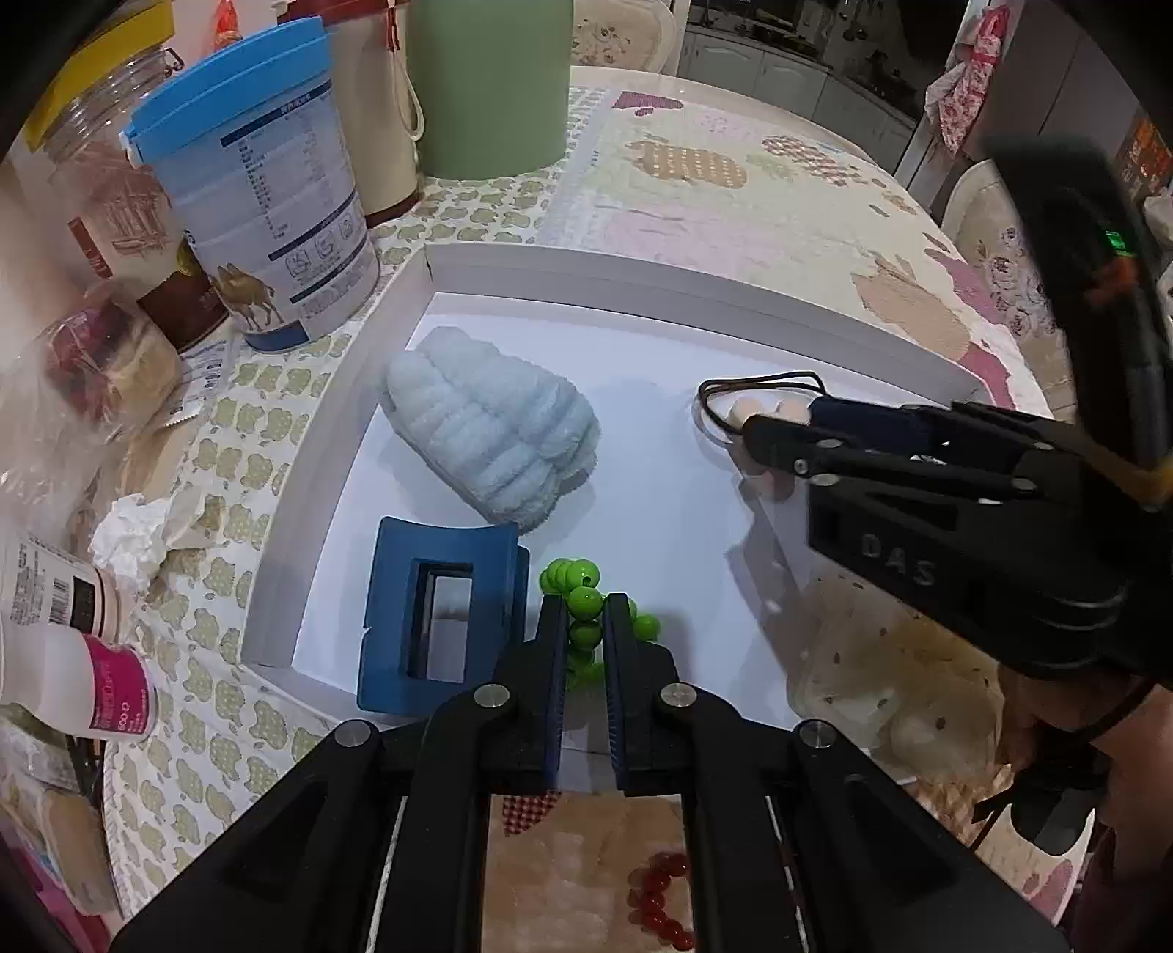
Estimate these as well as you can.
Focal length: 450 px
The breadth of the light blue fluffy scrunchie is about 0.049 meters.
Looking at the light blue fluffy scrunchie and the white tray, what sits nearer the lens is the light blue fluffy scrunchie.
